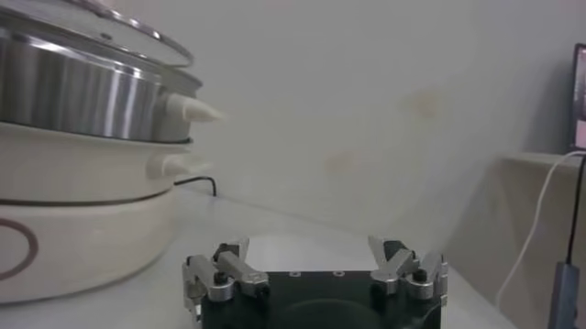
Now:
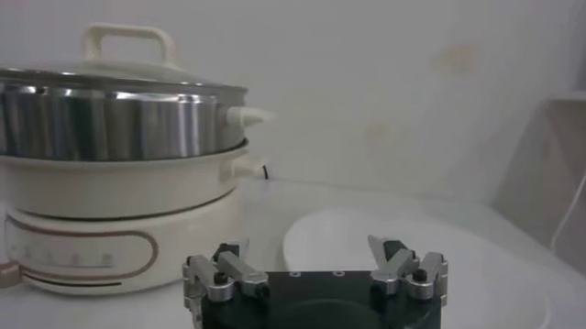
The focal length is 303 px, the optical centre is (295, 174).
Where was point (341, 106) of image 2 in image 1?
[305, 134]
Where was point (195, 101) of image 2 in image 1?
[135, 75]
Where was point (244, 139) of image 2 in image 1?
[187, 139]
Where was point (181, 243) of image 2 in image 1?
[78, 244]
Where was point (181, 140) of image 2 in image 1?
[106, 116]
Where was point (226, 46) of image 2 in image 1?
[196, 51]
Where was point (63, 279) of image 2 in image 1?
out of view
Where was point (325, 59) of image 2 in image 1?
[295, 84]
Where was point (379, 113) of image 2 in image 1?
[341, 147]
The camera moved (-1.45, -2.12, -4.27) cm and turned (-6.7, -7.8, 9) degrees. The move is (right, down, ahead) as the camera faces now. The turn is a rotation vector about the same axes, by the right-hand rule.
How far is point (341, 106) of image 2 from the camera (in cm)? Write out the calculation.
In image 1: (305, 134)
Lens distortion: small
Without the rotation = (305, 134) rotated by (6.7, 7.8, -9) degrees = (338, 92)
Shift in y = 92 - 106 = -14 px
Pixels from centre = 92 - 174 = -82 px
Depth = (focal length * move down - pixels from centre * move ahead) / shift = (303 * (-2.12) - (-82) * (-4.27)) / (-14) = (-642.36 - 350.14) / (-14) = -992.5 / (-14) = 70.9 cm
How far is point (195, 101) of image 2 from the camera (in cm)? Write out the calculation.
In image 1: (135, 75)
Lens distortion: small
Without the rotation = (135, 75) rotated by (6.7, 7.8, -9) degrees = (164, 65)
Shift in y = 65 - 101 = -36 px
Pixels from centre = 65 - 174 = -109 px
Depth = (focal length * move down - pixels from centre * move ahead) / shift = (303 * (-2.12) - (-109) * (-4.27)) / (-36) = (-642.36 - 465.43) / (-36) = -1107.79 / (-36) = 30.8 cm
